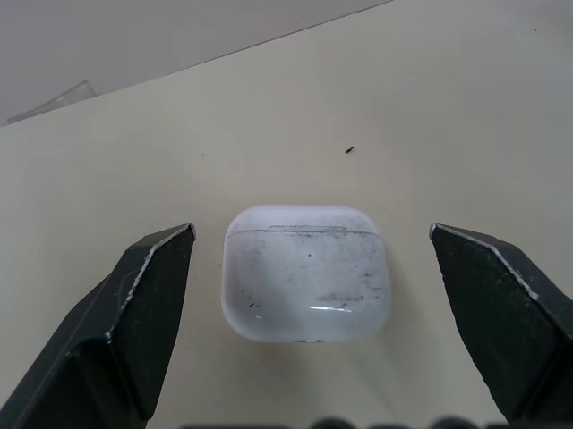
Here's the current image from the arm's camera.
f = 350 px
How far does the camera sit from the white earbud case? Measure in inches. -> 4.5
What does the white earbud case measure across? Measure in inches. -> 2.2
